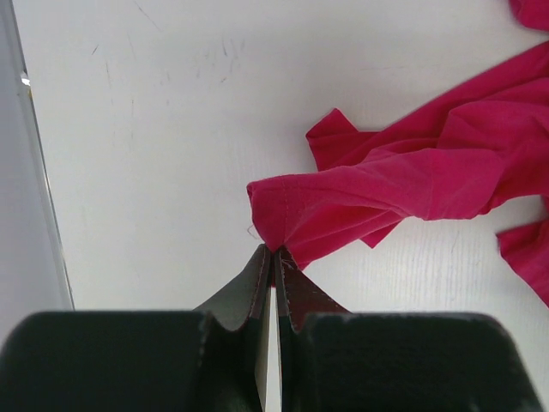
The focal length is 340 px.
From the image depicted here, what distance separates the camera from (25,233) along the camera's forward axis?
1.641 ft

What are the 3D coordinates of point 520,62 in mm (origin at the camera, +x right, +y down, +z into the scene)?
(209, -122, 281)

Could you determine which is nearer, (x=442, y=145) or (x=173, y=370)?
(x=173, y=370)

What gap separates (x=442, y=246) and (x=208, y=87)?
294mm

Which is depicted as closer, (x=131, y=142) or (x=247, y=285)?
(x=247, y=285)

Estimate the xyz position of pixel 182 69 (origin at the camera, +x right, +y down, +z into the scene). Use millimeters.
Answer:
(-98, -149, 366)

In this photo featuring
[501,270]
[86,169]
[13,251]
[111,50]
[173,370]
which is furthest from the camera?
[13,251]

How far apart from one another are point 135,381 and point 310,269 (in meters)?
0.360

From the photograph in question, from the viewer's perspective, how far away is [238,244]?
39.8cm

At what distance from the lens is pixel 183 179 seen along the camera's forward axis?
0.397m

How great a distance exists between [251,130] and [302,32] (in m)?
0.106

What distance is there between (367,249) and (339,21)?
226 mm

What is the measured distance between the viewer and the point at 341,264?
0.371 meters

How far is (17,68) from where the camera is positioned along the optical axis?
16.96 inches

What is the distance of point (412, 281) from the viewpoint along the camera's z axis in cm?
35.5

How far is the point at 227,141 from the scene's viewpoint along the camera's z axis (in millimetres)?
370

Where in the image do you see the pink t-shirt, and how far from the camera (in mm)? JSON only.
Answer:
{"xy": [412, 190], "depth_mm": 252}

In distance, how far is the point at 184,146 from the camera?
38.6 centimetres
